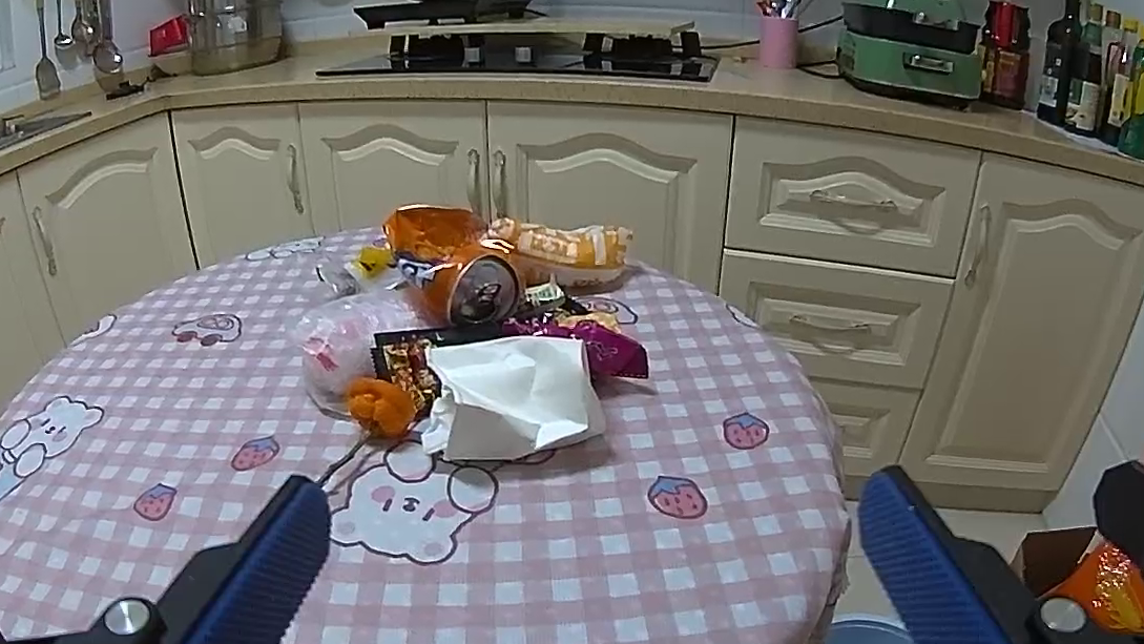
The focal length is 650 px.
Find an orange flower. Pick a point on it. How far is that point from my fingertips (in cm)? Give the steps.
Where the fingertips would meet: pixel (590, 465), depth: about 13.1 cm
Orange flower: pixel (378, 406), depth: about 32.6 cm
Forward = object depth - fingertip depth = 32.6 - 13.1 = 19.5 cm
Right of the fingertips: about -11.2 cm
Down from the fingertips: about 2.3 cm
Distance = sqrt(forward^2 + right^2 + down^2) = sqrt(19.5^2 + (-11.2)^2 + 2.3^2) = 22.6 cm
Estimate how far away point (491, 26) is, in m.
1.091
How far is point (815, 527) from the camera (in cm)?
28.4
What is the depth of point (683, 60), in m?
1.193
